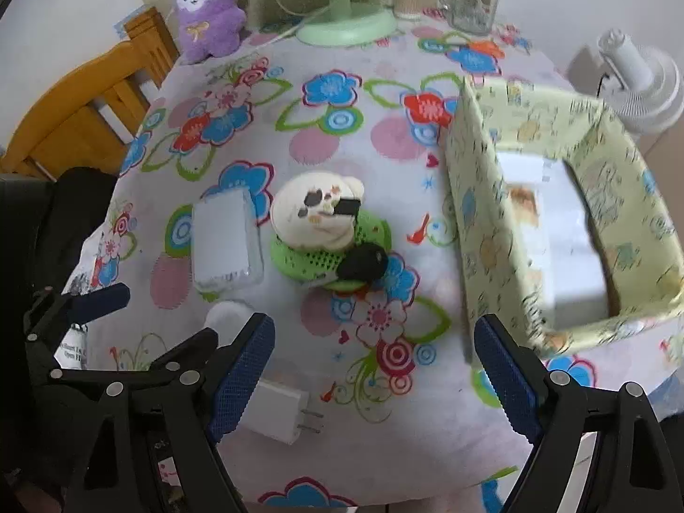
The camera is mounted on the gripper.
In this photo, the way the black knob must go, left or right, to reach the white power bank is left.
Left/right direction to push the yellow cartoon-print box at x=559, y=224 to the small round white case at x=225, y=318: left.
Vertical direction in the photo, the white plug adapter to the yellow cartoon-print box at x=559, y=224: up.
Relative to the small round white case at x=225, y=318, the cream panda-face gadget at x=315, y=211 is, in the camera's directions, 70 millimeters to the right, 86 millimeters up and 31 millimeters forward.
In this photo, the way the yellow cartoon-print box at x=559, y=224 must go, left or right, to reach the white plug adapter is left.
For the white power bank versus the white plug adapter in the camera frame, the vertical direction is up.
